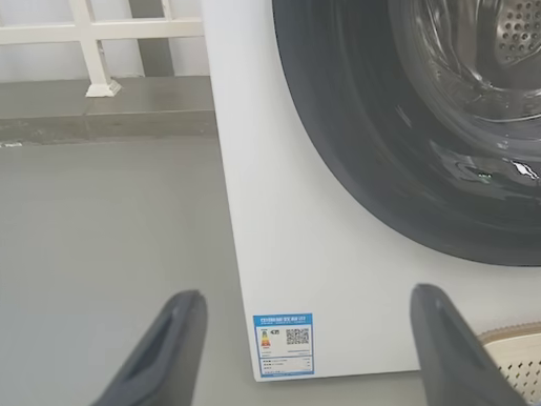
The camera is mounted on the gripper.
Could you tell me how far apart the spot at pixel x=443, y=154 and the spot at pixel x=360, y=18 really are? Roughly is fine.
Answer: 5 inches
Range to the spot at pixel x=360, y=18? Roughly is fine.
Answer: 15 inches
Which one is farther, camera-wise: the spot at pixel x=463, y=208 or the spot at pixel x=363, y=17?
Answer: the spot at pixel x=463, y=208
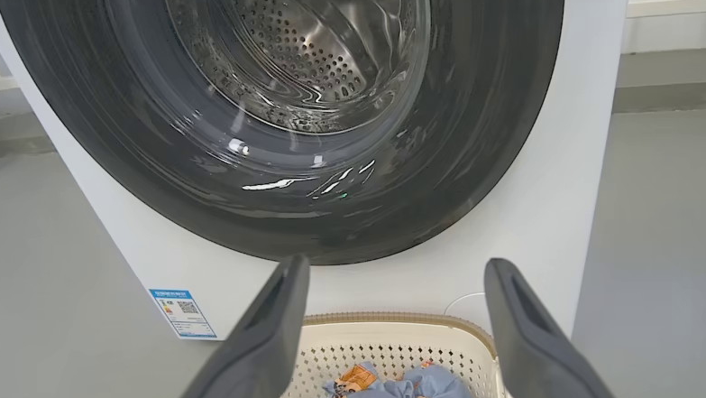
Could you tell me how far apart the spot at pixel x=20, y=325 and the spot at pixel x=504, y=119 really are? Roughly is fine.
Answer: 35 inches
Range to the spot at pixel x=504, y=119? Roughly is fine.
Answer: 13 inches
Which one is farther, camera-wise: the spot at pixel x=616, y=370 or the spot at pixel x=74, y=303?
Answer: the spot at pixel x=74, y=303
